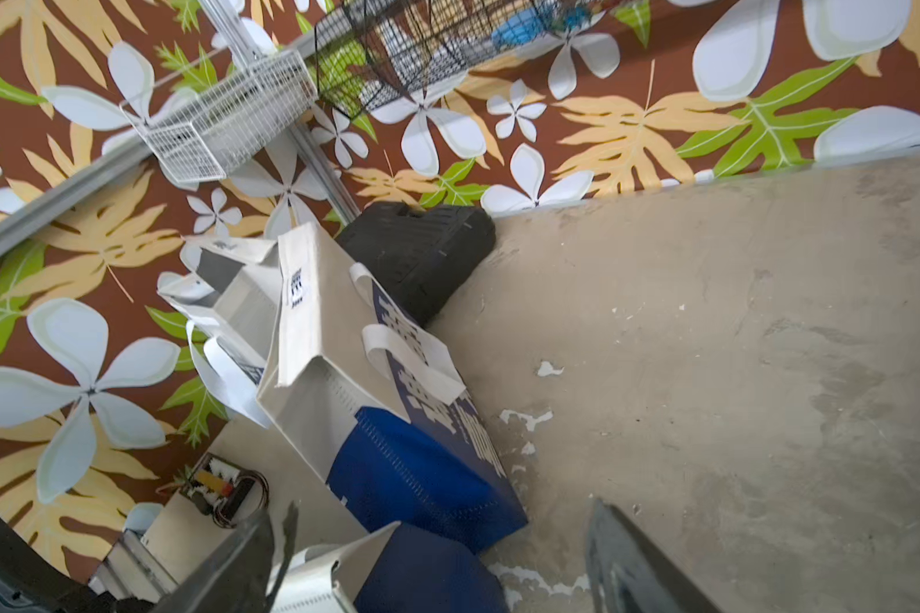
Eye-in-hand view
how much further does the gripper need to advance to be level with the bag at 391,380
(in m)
Around 0.163m to go.

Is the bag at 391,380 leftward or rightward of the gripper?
Confirmed: left.

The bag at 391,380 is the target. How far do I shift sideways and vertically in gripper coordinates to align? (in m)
You'd move 0.029m left and 0.078m down.

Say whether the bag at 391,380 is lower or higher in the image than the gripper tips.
In the image, the bag at 391,380 appears higher than the gripper tips.

